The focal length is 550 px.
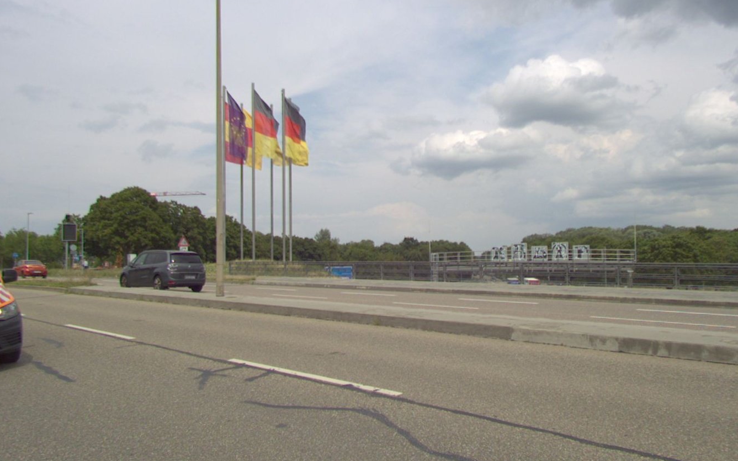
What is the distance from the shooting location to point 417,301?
20.0 metres

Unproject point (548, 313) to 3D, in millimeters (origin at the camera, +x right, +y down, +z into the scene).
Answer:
(4867, 2176, 14771)

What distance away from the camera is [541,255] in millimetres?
49242

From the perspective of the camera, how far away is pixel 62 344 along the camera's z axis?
9.97 metres

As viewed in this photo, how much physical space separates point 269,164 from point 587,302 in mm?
51861

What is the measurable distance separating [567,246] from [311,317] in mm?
41628

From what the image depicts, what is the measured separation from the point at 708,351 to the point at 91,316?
1419cm

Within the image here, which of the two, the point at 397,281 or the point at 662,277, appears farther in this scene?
the point at 397,281

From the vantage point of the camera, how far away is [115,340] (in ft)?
33.5

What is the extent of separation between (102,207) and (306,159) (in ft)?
109

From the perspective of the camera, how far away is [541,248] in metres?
49.3

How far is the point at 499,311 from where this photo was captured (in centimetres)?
1526

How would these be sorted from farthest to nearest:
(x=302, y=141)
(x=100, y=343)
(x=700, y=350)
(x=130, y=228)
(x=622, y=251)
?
(x=130, y=228), (x=302, y=141), (x=622, y=251), (x=100, y=343), (x=700, y=350)

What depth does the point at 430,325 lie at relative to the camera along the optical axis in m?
9.57

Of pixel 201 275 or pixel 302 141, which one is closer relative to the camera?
pixel 201 275

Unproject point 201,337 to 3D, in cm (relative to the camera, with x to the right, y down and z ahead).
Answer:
(-317, 196, 1044)

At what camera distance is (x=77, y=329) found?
12030 millimetres

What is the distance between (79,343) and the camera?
32.8 feet

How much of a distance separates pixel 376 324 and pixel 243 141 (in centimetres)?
5404

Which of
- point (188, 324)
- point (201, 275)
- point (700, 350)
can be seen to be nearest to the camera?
point (700, 350)

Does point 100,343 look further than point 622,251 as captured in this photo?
No

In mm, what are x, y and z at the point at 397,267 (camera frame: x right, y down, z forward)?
(1658, 2070, 31430)

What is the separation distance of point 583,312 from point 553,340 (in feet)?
26.2
